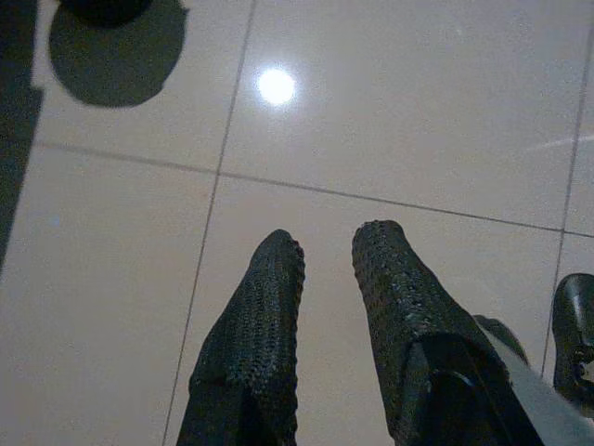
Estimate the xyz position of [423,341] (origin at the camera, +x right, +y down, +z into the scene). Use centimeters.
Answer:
(2.0, 2.0, 6.2)

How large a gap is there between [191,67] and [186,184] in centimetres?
22.1

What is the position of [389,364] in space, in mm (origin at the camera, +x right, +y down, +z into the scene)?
(16, 26, 69)

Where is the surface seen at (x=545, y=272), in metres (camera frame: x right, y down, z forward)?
(0.386, 0.079, 0.591)

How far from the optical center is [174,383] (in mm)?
669

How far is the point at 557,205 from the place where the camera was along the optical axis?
1.958ft

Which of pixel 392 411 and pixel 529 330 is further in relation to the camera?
pixel 529 330

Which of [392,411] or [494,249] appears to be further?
[494,249]

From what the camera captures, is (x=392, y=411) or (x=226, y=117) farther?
(x=226, y=117)

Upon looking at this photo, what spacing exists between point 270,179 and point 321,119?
0.136 m

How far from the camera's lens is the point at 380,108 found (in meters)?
0.639

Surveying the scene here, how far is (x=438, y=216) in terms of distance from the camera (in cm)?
62.0

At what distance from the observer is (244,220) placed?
0.664 m

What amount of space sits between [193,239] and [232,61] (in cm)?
33.0

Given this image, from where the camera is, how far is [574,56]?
609mm

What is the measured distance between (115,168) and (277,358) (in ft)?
2.494

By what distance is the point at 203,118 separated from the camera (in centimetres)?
69.3

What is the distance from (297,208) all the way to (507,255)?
0.347 metres

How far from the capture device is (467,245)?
1.999ft

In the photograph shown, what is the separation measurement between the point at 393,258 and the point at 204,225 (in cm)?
62.7

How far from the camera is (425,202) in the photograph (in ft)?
2.048
